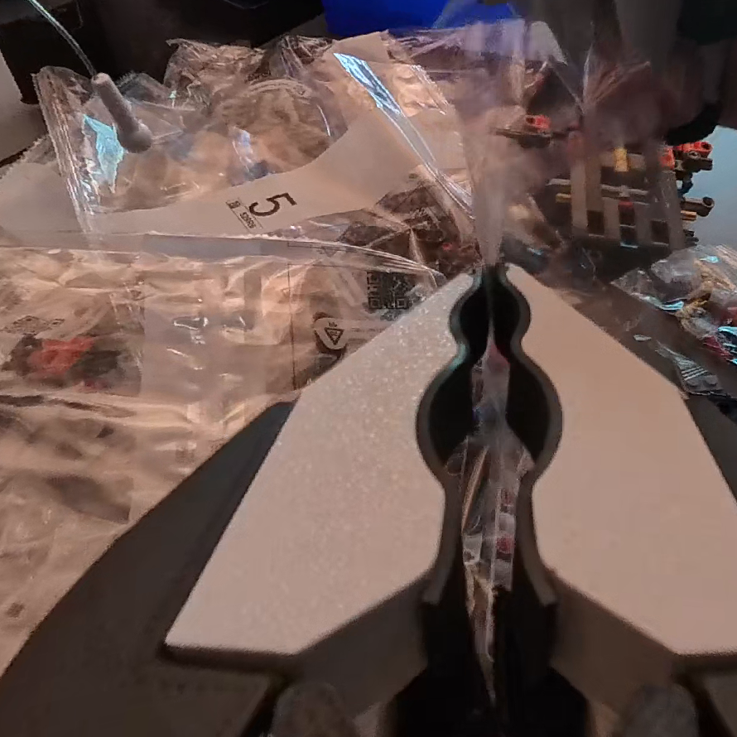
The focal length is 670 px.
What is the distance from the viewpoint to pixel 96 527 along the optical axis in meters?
0.239

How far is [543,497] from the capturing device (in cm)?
7.8

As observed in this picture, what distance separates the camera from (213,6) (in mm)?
494

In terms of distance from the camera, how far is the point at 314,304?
0.883 ft

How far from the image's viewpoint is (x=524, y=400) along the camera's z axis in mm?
103

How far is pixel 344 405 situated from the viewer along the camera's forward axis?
97 mm

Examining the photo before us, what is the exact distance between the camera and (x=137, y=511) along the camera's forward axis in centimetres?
23.0

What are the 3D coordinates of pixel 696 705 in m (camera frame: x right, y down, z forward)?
(0.030, 0.030, 0.056)

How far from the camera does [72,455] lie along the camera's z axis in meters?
0.242

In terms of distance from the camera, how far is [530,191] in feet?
0.998
